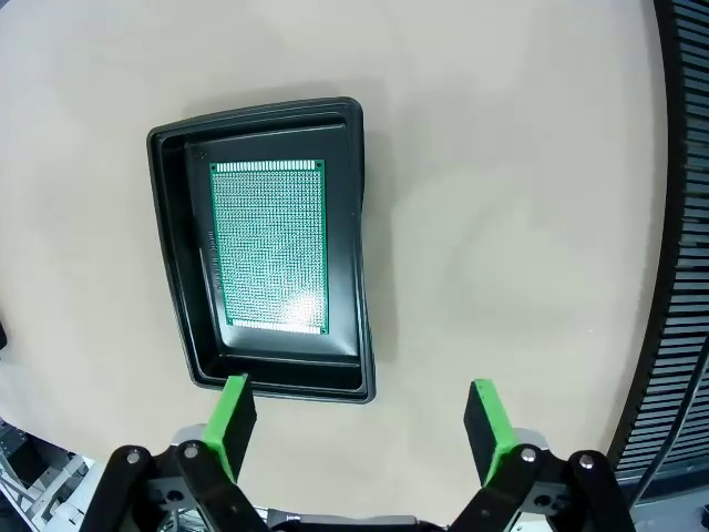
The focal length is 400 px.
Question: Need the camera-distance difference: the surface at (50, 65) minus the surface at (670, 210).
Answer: The surface at (50, 65) is farther by 5.1cm.

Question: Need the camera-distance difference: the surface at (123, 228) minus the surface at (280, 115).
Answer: The surface at (123, 228) is farther by 7.9cm.

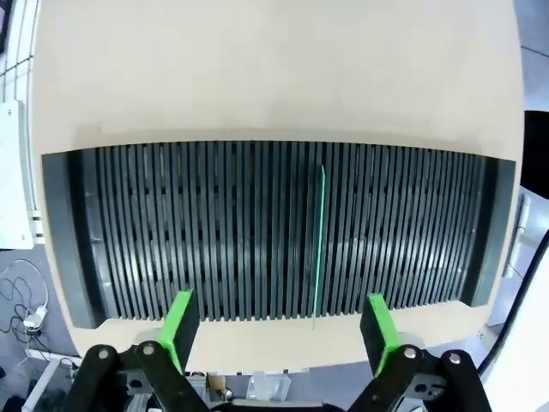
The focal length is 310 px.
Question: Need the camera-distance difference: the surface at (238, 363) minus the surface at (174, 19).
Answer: The surface at (238, 363) is farther by 10.0cm.

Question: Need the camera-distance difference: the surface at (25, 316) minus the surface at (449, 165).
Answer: The surface at (25, 316) is farther by 95.5cm.

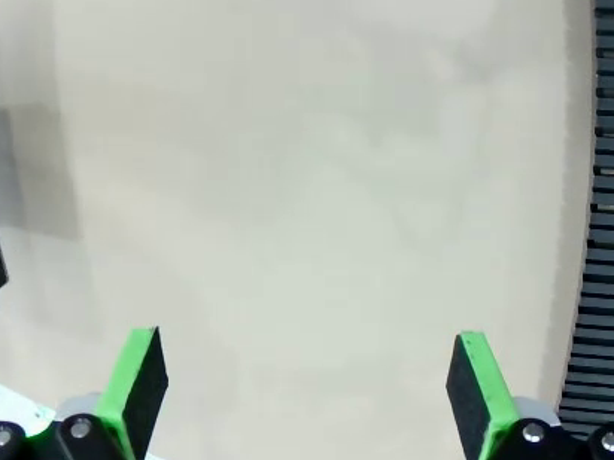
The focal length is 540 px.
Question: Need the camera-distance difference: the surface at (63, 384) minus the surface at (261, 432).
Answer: The surface at (63, 384) is farther by 10.3cm.

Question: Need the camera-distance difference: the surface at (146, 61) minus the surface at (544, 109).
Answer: The surface at (146, 61) is farther by 8.1cm.

